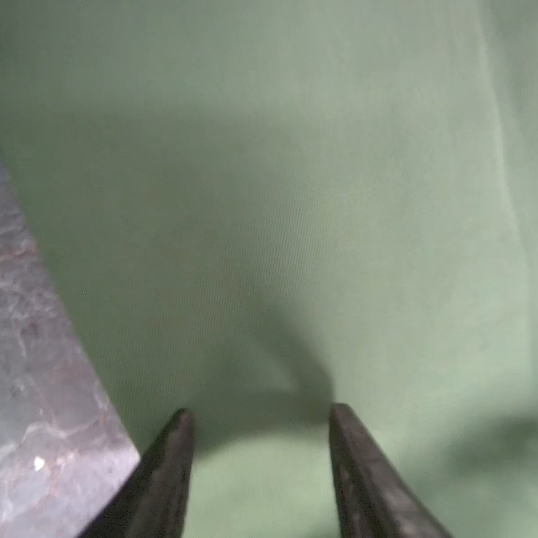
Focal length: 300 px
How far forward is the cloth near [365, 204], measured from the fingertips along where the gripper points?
2.4 cm.
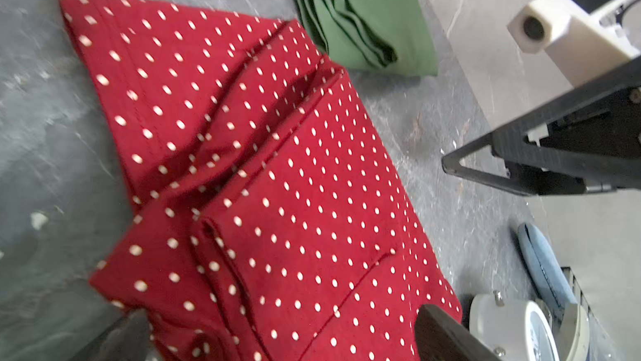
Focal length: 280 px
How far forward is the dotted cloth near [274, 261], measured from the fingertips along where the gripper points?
4.2 cm.
